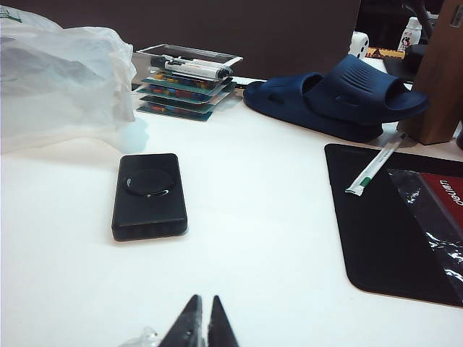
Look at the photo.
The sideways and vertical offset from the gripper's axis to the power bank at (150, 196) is 3 inches to the left and 5 inches down.
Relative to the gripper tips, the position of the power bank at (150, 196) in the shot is higher.
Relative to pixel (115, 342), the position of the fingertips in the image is higher.
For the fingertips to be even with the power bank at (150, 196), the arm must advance 8 inches.
